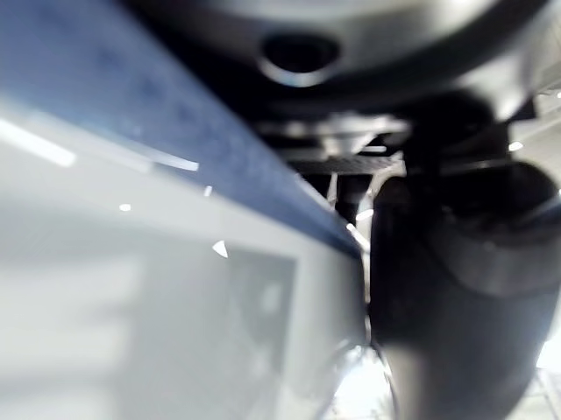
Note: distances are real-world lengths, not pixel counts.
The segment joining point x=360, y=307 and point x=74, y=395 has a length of 0.053m.
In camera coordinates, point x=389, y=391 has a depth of 0.052m.
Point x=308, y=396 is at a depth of 0.048m.
